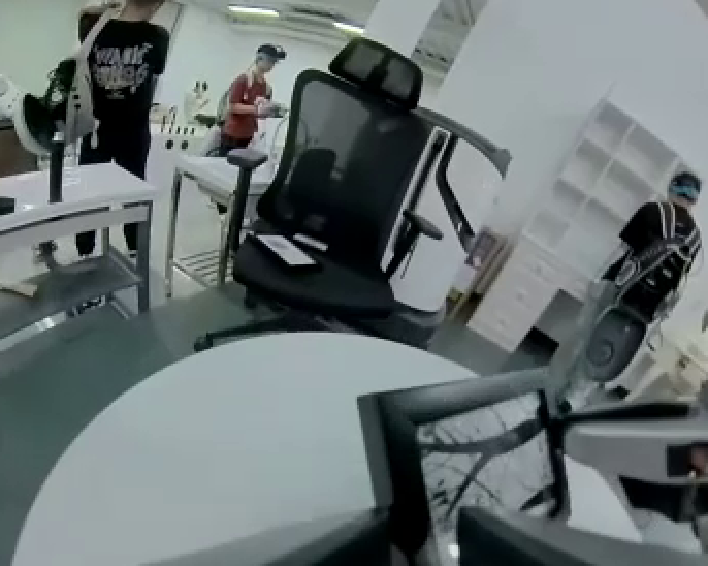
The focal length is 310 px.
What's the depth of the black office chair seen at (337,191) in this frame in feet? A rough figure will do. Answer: 4 ft
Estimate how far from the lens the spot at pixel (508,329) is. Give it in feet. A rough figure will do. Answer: 6 ft
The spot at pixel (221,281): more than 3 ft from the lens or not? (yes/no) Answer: yes
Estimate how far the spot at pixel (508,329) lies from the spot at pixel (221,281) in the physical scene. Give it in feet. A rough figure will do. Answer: 6 ft
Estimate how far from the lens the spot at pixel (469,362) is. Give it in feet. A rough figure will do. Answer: 6 ft
